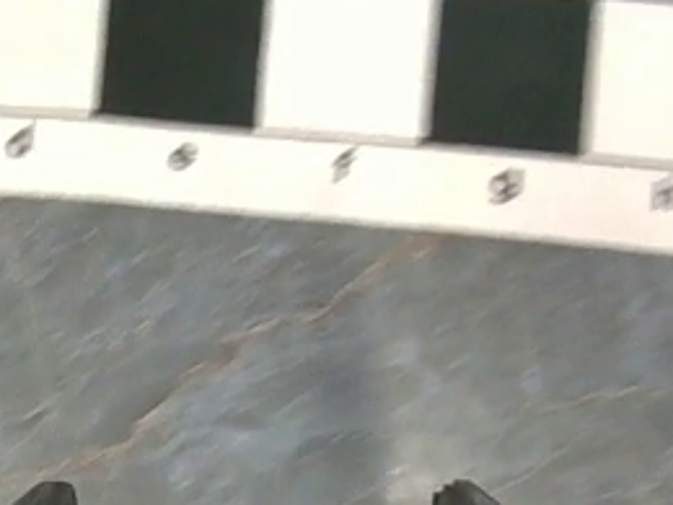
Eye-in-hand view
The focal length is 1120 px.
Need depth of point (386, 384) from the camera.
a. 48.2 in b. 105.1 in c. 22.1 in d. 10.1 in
d
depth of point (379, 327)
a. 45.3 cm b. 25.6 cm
b
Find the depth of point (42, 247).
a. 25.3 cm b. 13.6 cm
a
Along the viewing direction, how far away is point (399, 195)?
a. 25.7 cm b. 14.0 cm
a
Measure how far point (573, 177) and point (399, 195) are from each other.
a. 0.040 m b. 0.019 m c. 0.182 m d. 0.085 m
a
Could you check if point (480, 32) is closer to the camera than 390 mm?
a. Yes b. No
a
